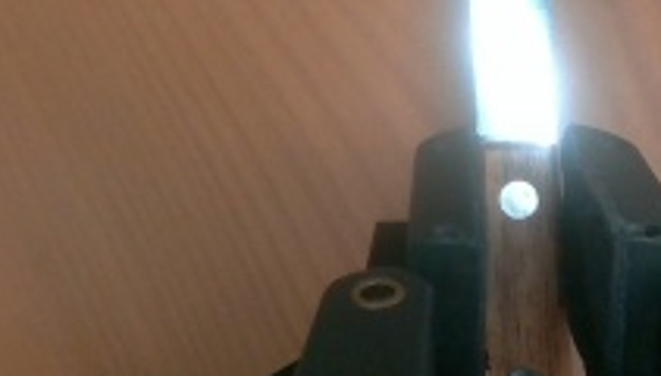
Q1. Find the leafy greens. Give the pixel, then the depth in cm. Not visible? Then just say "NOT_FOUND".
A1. NOT_FOUND

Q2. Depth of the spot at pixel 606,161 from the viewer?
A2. 8.6 centimetres

